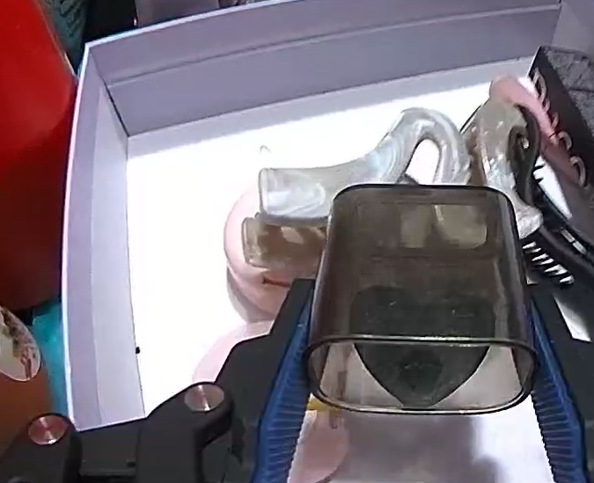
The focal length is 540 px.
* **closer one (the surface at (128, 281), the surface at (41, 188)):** the surface at (41, 188)
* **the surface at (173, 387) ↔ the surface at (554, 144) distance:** 0.178 m
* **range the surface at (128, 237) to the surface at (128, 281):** 0.021 m
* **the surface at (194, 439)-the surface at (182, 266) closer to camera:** the surface at (194, 439)
